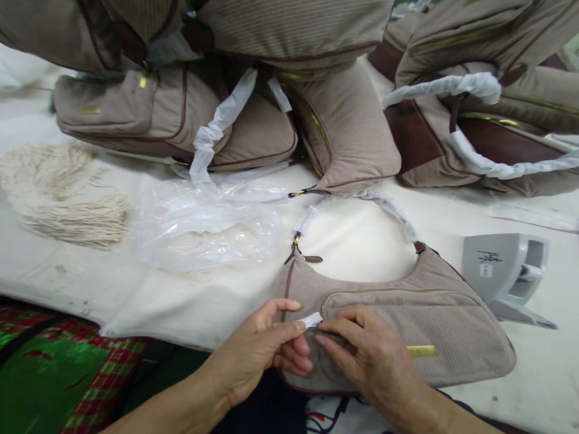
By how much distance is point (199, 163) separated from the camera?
31.9cm

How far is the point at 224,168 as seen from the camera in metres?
0.415

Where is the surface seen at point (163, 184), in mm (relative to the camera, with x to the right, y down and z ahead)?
(-242, -83, 370)

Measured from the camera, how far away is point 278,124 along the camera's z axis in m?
0.344

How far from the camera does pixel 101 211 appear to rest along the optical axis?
35.7 cm

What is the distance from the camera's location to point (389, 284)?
1.035 feet

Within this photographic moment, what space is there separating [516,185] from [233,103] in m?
0.589

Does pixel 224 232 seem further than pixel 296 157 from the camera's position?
No

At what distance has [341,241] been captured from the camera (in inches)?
15.73

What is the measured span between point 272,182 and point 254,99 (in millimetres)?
217

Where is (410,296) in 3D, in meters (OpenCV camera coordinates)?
(0.170, 0.148, 0.261)

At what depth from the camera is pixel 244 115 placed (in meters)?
0.343

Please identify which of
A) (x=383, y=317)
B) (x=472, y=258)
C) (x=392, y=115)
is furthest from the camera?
(x=392, y=115)

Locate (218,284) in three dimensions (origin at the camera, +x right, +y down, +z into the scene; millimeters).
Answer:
(-126, 159, 342)

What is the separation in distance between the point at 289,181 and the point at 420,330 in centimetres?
43.1

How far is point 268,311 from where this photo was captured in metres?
0.241

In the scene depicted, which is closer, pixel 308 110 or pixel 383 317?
pixel 383 317

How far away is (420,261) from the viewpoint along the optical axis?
353 mm

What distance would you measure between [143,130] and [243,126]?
6.13 inches

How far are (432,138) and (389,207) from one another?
0.670ft

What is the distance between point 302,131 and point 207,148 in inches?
7.83

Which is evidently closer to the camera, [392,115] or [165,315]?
[165,315]

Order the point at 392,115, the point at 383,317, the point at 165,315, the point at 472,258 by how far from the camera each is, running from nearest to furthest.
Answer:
the point at 383,317
the point at 165,315
the point at 472,258
the point at 392,115
